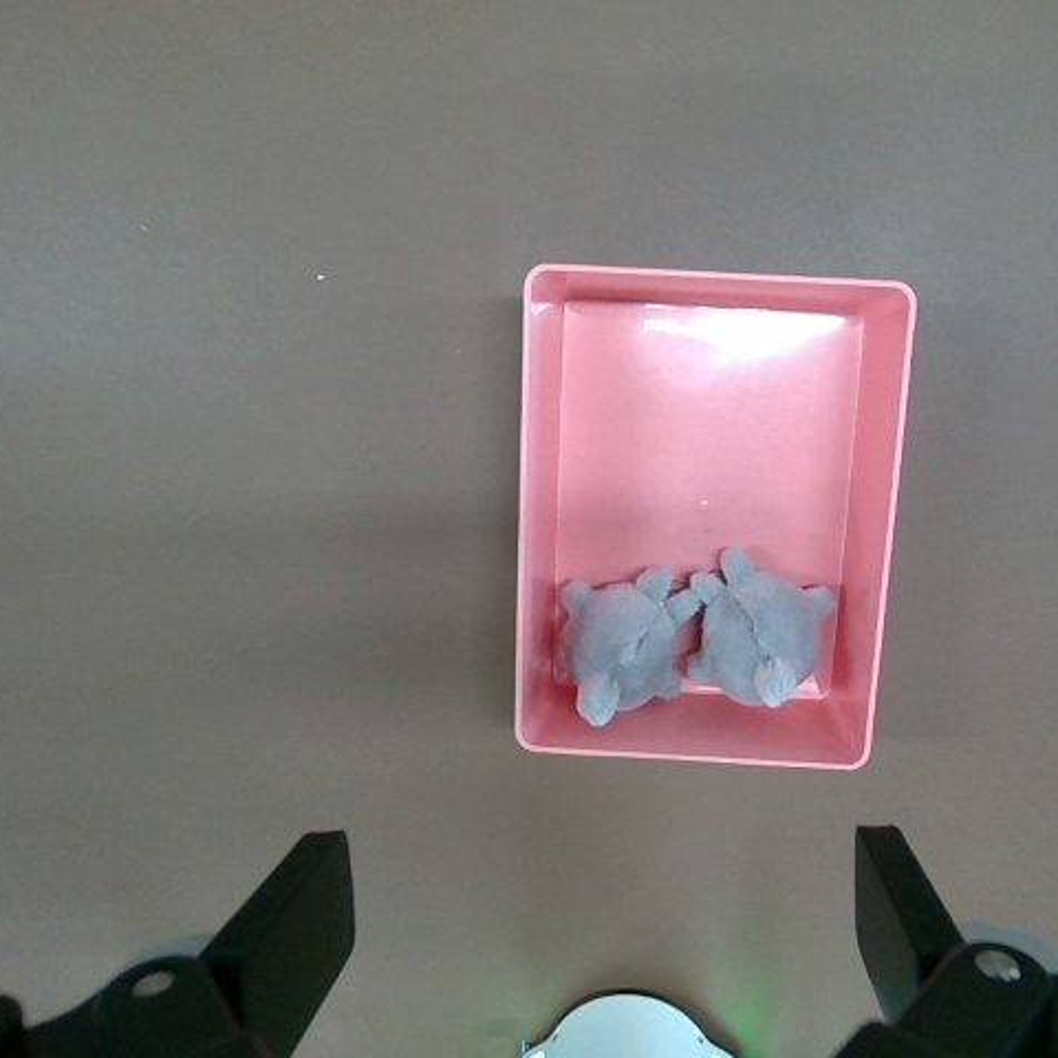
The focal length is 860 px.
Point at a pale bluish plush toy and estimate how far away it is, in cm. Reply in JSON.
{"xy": [759, 651], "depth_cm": 59.2}
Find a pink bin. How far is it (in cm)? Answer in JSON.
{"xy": [710, 413], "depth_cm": 63.4}
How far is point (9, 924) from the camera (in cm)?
73.4
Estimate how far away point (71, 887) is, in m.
0.725
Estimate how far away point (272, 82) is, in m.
0.598
